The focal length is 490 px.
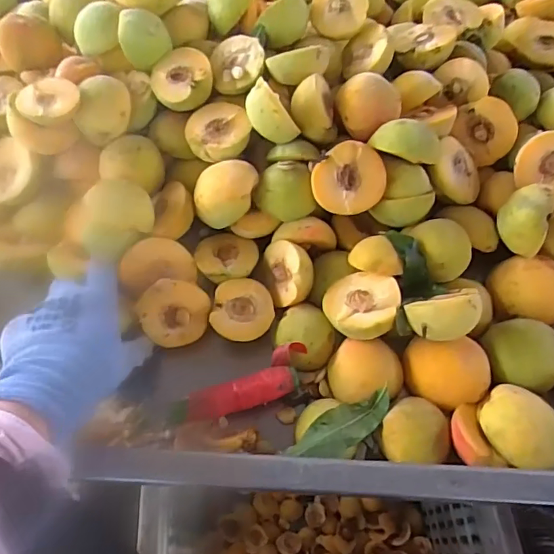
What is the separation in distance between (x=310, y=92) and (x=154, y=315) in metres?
0.240

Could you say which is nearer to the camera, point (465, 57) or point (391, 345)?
point (391, 345)

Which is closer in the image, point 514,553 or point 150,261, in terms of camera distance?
point 150,261

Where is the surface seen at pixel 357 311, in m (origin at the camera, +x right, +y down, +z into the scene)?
(0.065, 0.028, 0.399)

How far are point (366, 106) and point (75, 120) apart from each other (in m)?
0.264

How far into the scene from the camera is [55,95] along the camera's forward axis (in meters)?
0.428

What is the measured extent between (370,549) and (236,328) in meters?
0.492

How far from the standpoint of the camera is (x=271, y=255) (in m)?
0.449

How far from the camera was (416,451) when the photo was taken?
378 mm

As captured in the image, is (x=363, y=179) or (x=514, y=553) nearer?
(x=363, y=179)

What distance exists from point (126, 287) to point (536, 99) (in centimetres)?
46.8

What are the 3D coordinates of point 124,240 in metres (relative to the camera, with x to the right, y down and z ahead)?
(-0.130, -0.031, 0.418)

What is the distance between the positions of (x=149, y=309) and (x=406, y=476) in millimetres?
242

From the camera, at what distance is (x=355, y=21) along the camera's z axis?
0.501m

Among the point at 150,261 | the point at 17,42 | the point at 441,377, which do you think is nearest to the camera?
the point at 441,377

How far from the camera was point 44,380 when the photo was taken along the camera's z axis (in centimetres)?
30.7

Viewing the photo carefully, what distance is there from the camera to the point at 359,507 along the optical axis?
29.41 inches

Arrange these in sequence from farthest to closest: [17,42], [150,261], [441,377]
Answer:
[17,42] → [150,261] → [441,377]

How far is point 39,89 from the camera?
43.3 centimetres

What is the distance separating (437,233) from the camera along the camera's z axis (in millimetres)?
437

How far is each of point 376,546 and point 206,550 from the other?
248 millimetres

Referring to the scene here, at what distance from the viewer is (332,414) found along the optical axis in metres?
0.381

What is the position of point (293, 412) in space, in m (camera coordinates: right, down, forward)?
(0.014, 0.112, 0.407)
